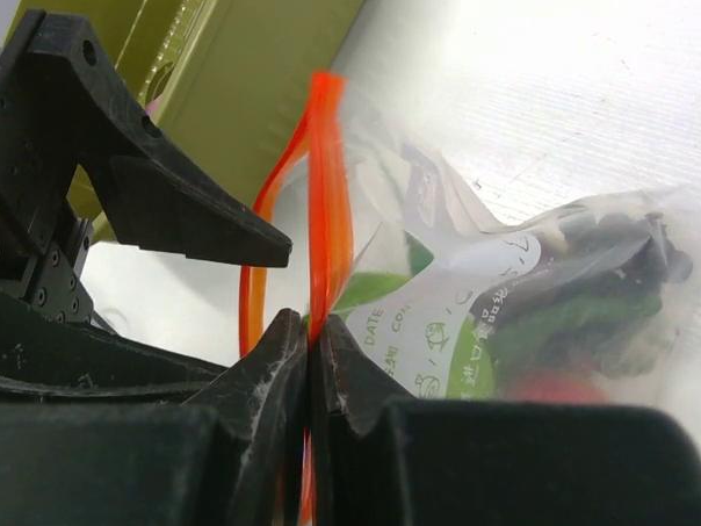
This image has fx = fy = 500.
Tell me the distance between the camera and the surface at (141,294).
=> 55.8 cm, roughly.
What distance separates the surface at (91,43) from the camera?
=> Depth: 14.8 cm.
Give me the range from the camera to the surface at (78,259).
=> 19.5 cm, roughly.
Estimate the distance from the camera to the surface at (681,113).
=> It's about 32.1 cm away.
